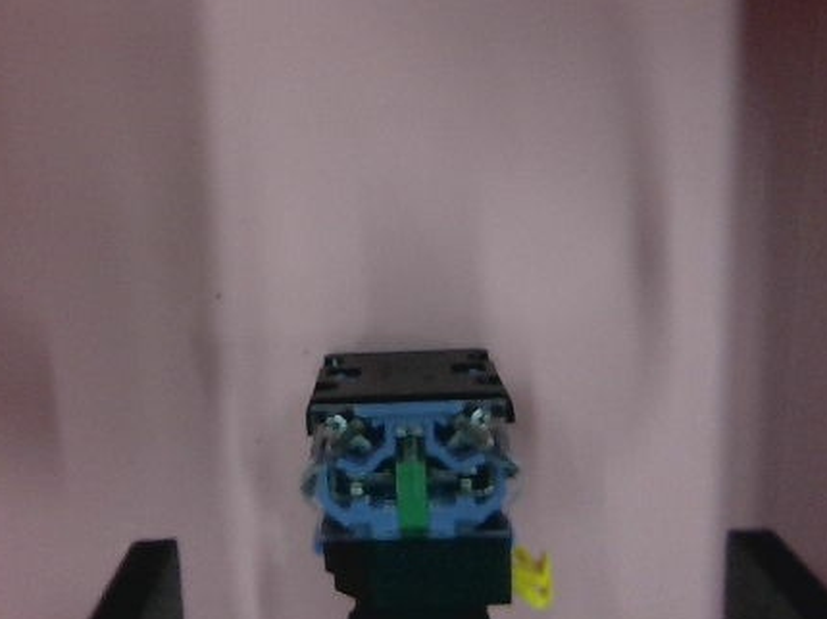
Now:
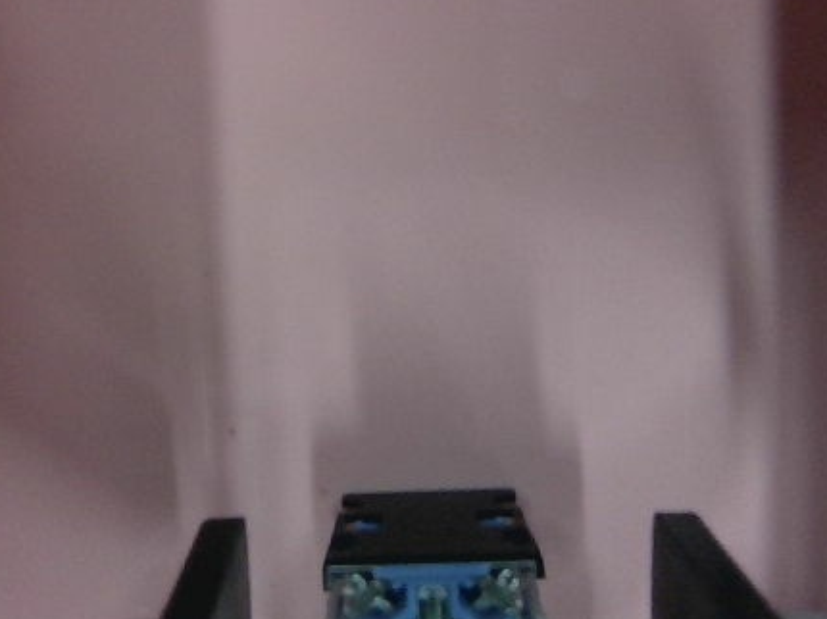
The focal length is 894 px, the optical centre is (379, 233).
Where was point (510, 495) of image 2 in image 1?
[482, 353]
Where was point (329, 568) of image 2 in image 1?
[313, 408]
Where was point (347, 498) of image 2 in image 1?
[328, 357]
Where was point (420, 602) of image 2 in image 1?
[397, 439]
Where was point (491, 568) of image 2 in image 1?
[464, 406]
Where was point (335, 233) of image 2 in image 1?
[320, 102]
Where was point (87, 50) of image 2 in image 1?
out of view
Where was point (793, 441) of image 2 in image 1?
[751, 306]
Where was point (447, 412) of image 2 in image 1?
[425, 276]
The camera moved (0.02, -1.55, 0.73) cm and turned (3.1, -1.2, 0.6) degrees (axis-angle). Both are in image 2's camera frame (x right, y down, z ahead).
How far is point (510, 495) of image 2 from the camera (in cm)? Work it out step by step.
Match in image 1: (482, 353)
Lens distortion: small
Without the rotation = (482, 353) rotated by (-3.1, 1.2, -0.6) degrees = (504, 402)
Parallax in y = 402 - 495 = -93 px
Pixels from centre = 402 - 233 = 169 px
Depth = (focal length · move down - pixels from centre · move ahead) / parallax = (894 · (-1.55) - 169 · 0.73) / (-93) = (-1385.7 - 123.37) / (-93) = -1509.07 / (-93) = 16.2 cm
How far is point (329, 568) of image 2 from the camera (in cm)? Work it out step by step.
Match in image 1: (313, 408)
Lens distortion: small
Without the rotation = (313, 408) rotated by (-3.1, 1.2, -0.6) degrees = (333, 459)
Parallax in y = 459 - 568 = -109 px
Pixels from centre = 459 - 233 = 226 px
Depth = (focal length · move down - pixels from centre · move ahead) / parallax = (894 · (-1.55) - 226 · 0.73) / (-109) = (-1385.7 - 164.98) / (-109) = -1550.68 / (-109) = 14.2 cm
